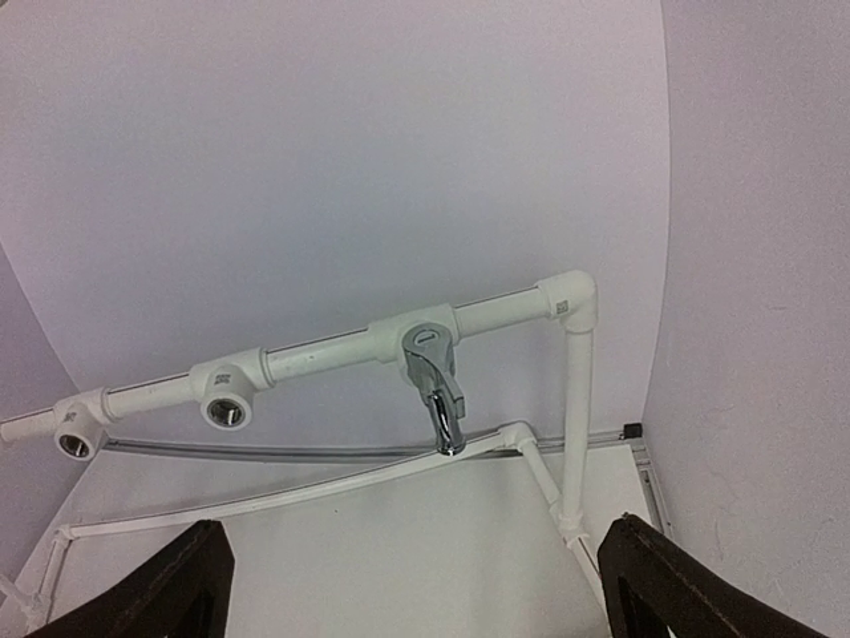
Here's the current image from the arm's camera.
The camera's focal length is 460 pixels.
The top pipe at (x=320, y=351) closer than 100 mm to the fingertips?

No.

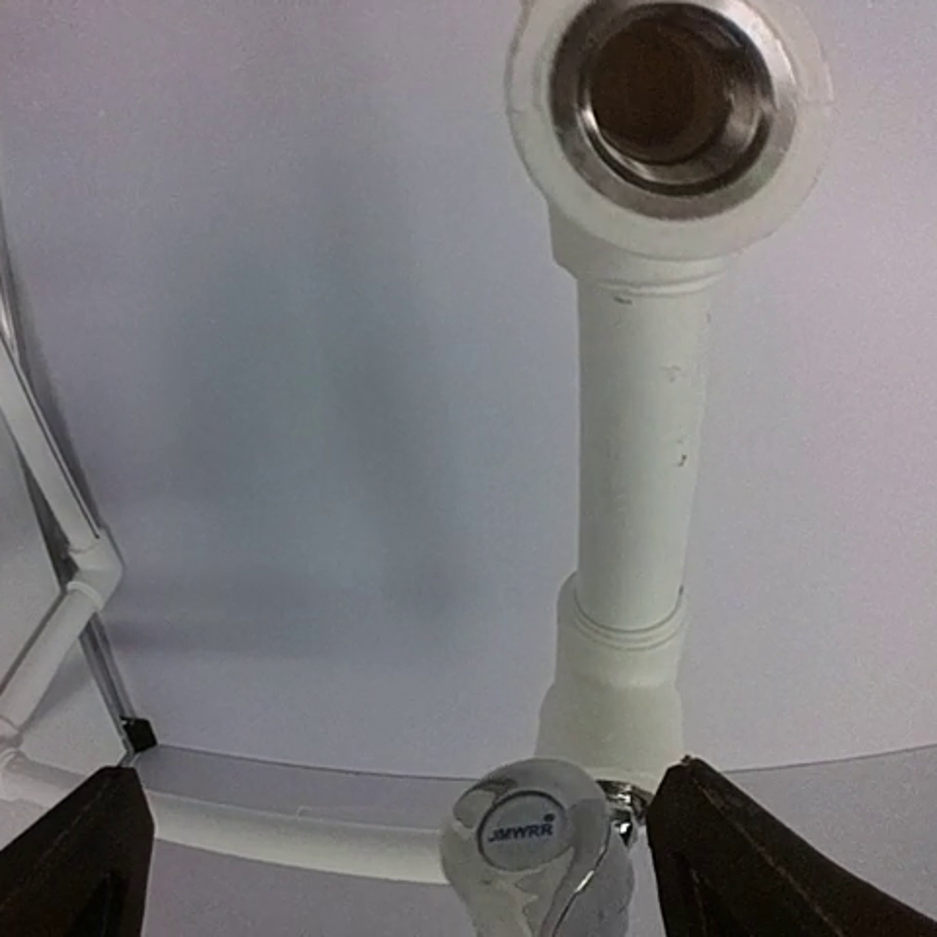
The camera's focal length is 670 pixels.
The white pipe joint at (x=629, y=684) closer than 100 mm to the fingertips?

Yes.

